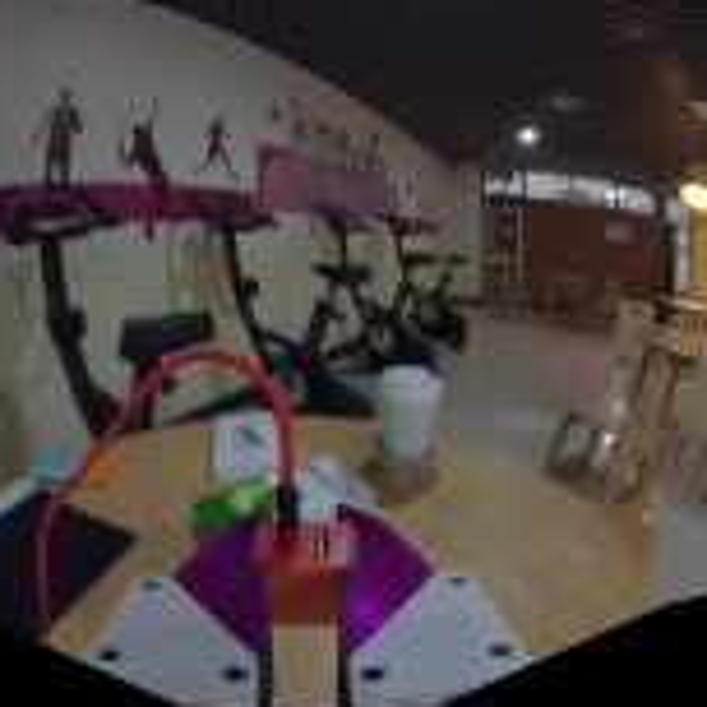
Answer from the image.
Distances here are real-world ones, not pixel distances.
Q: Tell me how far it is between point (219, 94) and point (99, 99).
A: 0.89 m
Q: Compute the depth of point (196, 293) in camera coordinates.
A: 2.26 m
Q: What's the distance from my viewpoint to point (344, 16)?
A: 2.04 m
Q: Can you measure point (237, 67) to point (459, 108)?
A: 2.72 m
